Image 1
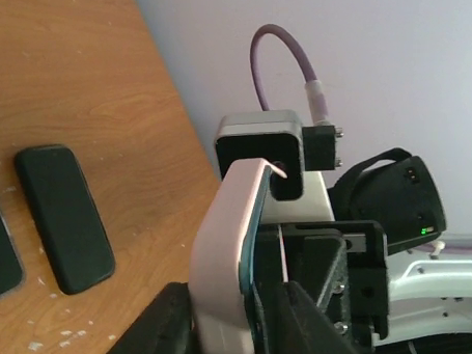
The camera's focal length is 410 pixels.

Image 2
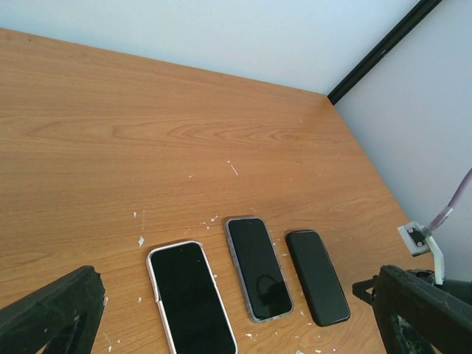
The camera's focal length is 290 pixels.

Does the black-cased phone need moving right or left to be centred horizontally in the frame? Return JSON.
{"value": "left"}

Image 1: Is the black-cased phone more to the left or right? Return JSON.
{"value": "left"}

